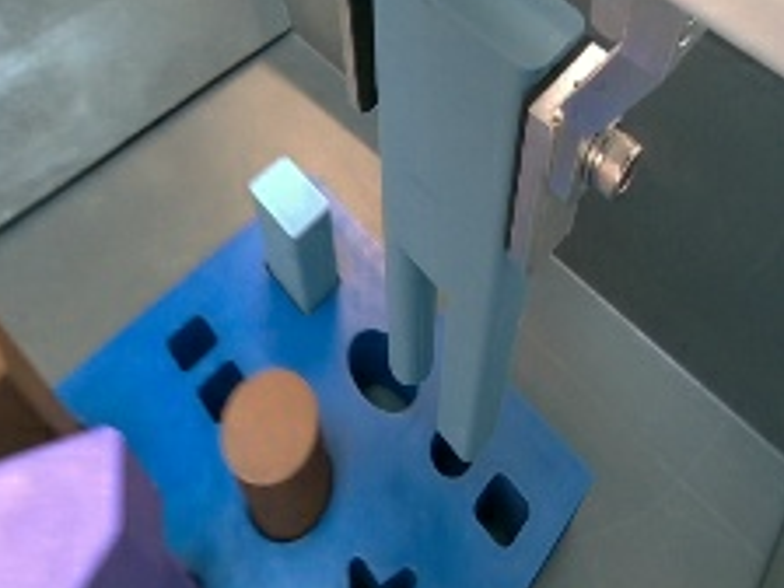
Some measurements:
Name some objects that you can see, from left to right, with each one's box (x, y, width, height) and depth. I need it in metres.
brown cylinder: [220, 368, 112, 171]; 0.229 m
light blue rectangular block: [248, 158, 92, 154]; 0.284 m

